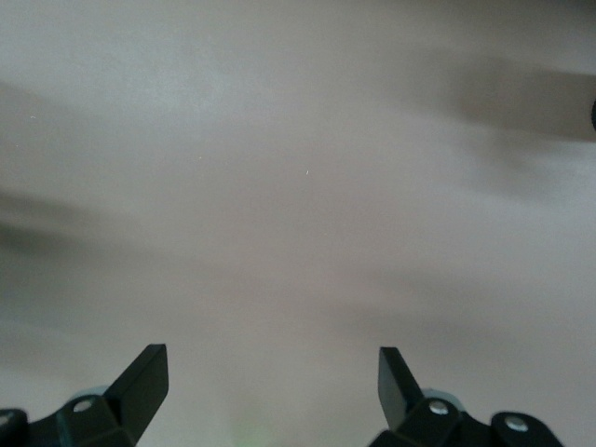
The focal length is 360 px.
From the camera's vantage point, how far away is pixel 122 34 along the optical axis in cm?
55.4

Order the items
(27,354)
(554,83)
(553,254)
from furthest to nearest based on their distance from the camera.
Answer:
(27,354) > (553,254) > (554,83)

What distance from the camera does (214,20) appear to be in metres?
0.546

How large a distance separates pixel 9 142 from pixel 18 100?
0.070 metres

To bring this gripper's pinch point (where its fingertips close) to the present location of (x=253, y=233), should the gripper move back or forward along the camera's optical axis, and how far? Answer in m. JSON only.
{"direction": "forward", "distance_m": 0.437}

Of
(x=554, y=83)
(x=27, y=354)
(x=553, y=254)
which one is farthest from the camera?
(x=27, y=354)

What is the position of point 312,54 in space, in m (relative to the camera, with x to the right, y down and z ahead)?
(0.018, -0.261, 0.550)

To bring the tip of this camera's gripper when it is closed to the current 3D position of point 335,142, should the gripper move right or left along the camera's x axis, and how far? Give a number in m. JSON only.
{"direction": "right", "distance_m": 0.067}

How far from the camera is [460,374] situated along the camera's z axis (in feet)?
2.071

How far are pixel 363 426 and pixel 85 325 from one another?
21.12 inches

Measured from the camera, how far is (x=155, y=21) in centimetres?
54.9

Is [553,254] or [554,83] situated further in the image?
[553,254]

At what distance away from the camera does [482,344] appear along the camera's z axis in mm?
620

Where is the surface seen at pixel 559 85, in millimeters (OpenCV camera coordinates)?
(394, -213, 543)

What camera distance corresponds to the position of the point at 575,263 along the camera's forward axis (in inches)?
23.22

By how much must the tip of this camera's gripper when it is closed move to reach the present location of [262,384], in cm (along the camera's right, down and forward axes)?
(-5.8, 22.8, 48.5)

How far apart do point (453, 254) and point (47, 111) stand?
0.703 metres

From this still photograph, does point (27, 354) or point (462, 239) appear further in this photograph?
point (27, 354)

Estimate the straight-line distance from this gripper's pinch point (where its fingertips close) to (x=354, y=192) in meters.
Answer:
0.446

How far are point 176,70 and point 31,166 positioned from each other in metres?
0.294

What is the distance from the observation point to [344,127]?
1.860ft

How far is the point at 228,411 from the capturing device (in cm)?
66.1

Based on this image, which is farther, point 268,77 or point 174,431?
point 174,431

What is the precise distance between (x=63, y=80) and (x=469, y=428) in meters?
0.695

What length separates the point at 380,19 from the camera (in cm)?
53.7

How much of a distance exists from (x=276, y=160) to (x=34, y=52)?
41.5 centimetres

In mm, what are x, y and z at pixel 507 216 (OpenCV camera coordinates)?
(337, -14, 581)
